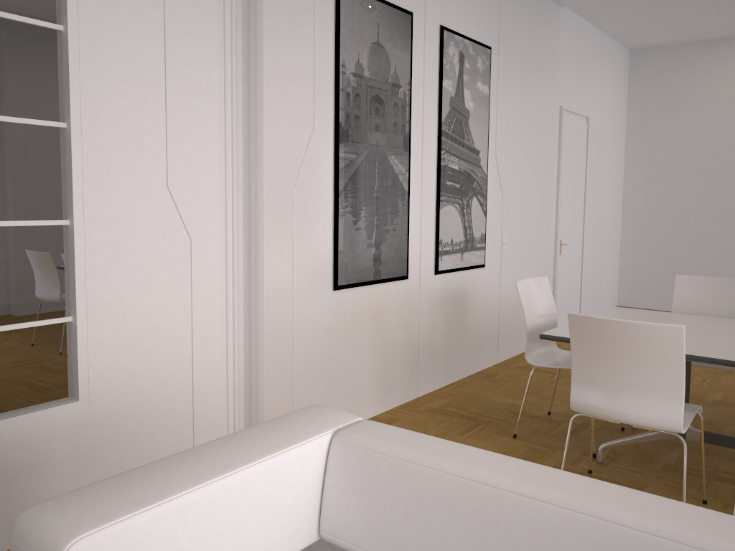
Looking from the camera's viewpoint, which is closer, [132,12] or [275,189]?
[132,12]

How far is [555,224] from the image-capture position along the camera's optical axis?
6909 mm

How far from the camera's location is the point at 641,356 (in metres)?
2.66

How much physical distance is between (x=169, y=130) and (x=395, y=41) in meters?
1.74

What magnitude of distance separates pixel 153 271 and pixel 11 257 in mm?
620

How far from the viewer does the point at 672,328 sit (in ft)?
8.36

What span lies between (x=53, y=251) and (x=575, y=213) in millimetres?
5976

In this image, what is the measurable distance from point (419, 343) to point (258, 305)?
158 centimetres

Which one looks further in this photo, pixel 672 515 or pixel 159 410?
pixel 159 410

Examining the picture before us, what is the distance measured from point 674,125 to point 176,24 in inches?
288

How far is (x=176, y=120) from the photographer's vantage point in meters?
3.02

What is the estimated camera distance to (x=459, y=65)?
4.72 m

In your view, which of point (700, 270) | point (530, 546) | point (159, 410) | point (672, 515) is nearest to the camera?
point (672, 515)

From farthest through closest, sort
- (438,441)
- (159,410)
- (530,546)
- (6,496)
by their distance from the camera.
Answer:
(159,410) → (6,496) → (438,441) → (530,546)

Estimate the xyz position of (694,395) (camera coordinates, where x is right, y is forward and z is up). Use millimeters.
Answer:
(2428, 4727, -992)

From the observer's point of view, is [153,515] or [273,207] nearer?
[153,515]

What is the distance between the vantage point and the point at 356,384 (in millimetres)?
4007

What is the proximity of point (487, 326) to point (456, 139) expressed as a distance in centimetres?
164

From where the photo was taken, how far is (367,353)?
408 centimetres

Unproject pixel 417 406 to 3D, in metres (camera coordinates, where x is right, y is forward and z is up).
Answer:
(0.34, 4.40, -1.00)

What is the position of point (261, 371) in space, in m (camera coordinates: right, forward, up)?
(-0.56, 3.38, -0.58)

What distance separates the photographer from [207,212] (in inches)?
126

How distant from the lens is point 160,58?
294cm
